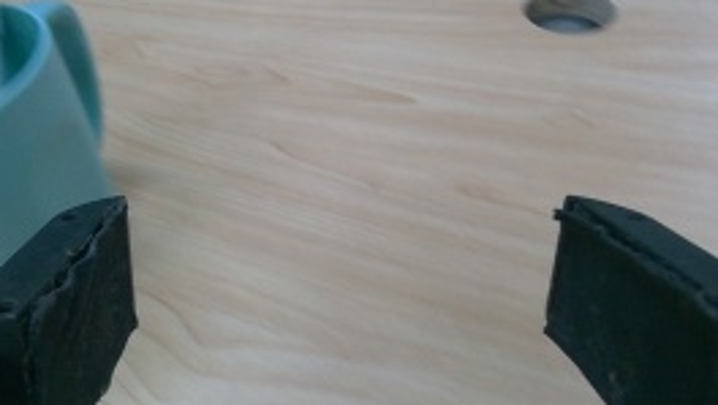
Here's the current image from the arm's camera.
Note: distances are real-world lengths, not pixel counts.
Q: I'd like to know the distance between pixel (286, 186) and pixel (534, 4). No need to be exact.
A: 21 centimeters.
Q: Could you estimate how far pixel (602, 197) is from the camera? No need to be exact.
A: 26 centimeters.
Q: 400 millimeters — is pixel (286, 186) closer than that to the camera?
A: Yes.
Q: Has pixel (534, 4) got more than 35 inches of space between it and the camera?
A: No.
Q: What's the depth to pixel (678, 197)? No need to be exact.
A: 26 centimeters.
